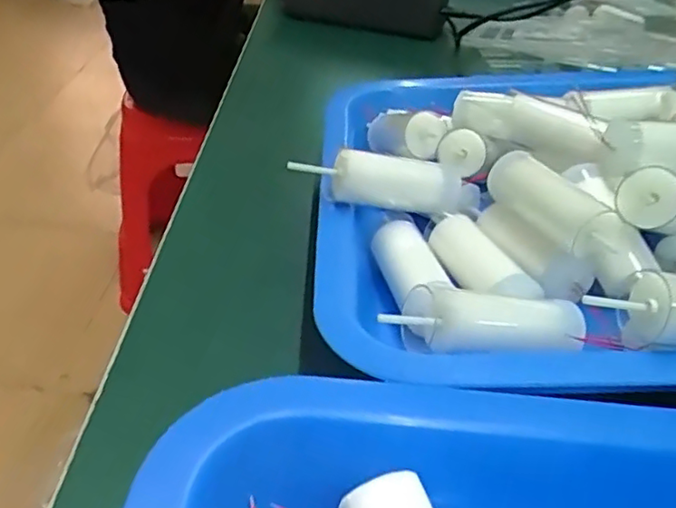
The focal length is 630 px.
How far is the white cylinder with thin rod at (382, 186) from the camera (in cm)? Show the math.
Endpoints: (286, 167), (480, 196)
Physical size ~ 7.7 cm
Size in the image = sqrt((480 - 286)**2 + (196 - 167)**2) = 196 px
Distance from the camera = focal length * physical size / size in the image = 630 * 7.7 / 196 = 24.8 cm
